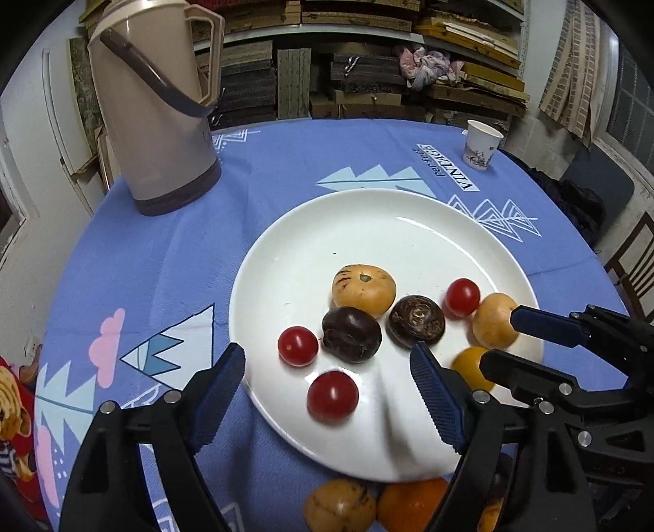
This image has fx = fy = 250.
Do you know how wide the red tomato at (296,344) is? 2.7 centimeters.
Check which of the red tomato at (296,344) and the beige thermos jug is farther from the camera. The beige thermos jug.
please estimate depth for the white plate 24.2 centimeters.
From this vantage point, how far off is the paper cup? 34.1 centimeters.
